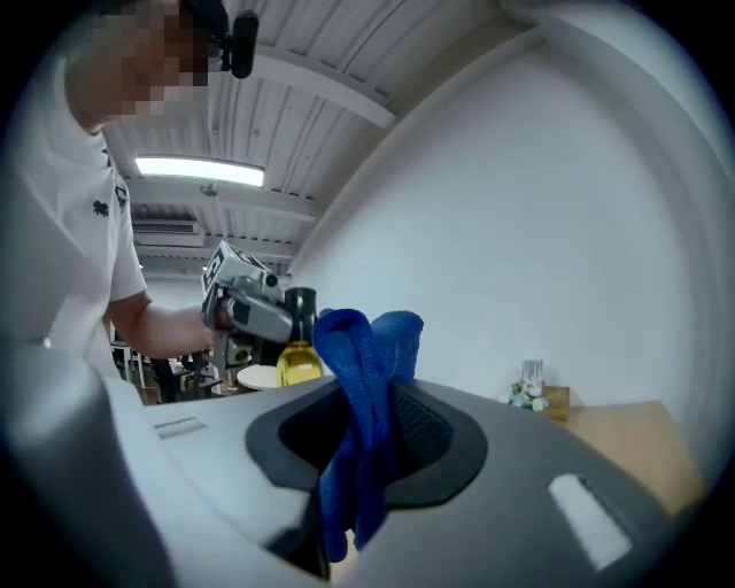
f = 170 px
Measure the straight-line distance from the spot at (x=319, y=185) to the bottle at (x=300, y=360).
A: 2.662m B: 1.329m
A: 2.662m
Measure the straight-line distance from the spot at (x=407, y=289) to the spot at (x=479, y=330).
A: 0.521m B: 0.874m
A: 0.521m
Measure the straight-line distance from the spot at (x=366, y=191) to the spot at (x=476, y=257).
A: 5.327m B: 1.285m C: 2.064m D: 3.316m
B: 1.285m
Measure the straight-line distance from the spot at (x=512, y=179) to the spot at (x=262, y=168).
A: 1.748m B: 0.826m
A: 1.748m
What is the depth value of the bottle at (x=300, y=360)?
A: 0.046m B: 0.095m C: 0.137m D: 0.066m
C: 0.137m
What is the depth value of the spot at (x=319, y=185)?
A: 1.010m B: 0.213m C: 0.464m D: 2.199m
D: 2.199m
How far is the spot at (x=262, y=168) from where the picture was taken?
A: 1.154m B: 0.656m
A: 1.154m
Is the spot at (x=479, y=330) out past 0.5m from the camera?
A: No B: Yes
B: Yes
